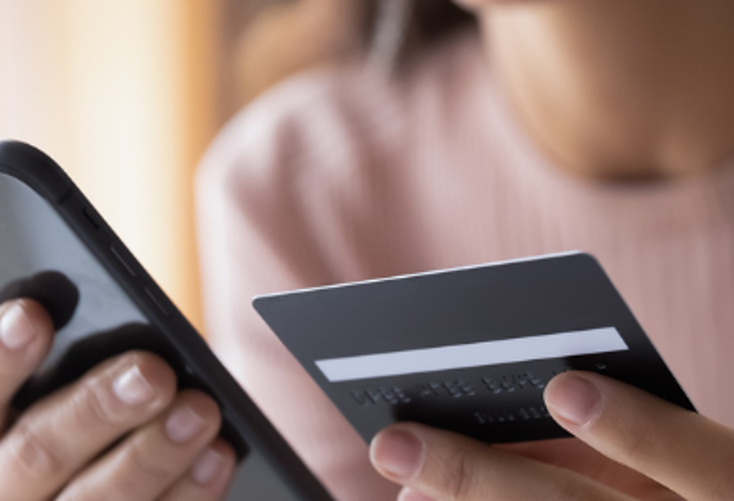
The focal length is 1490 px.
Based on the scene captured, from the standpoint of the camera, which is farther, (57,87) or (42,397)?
(57,87)

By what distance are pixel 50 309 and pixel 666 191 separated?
1.35 feet

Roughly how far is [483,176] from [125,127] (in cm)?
145

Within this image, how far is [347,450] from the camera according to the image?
84 centimetres

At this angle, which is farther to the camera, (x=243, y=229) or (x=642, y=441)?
(x=243, y=229)

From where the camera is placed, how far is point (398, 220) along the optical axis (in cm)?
91

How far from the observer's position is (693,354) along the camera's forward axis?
2.71 ft

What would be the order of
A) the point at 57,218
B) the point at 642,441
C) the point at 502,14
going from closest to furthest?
the point at 642,441, the point at 57,218, the point at 502,14

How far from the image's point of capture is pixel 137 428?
53cm

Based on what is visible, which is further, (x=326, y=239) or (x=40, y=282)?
(x=326, y=239)

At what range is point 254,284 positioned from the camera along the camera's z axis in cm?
90

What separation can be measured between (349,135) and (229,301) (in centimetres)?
13

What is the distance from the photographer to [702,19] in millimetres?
822

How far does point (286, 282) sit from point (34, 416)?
351 mm

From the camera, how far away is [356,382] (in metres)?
0.46

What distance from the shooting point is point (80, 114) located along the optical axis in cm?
227

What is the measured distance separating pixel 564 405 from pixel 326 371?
0.28 ft

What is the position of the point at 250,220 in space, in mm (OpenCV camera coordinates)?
(-68, -17, 905)

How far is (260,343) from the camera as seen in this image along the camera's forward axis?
2.87 feet

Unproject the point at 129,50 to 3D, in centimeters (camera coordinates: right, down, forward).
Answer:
(-34, -29, 227)

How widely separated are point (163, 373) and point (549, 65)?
396 millimetres

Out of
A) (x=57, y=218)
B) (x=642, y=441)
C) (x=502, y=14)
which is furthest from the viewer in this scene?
(x=502, y=14)

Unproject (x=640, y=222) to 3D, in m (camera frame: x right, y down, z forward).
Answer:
(0.15, -0.02, 0.83)
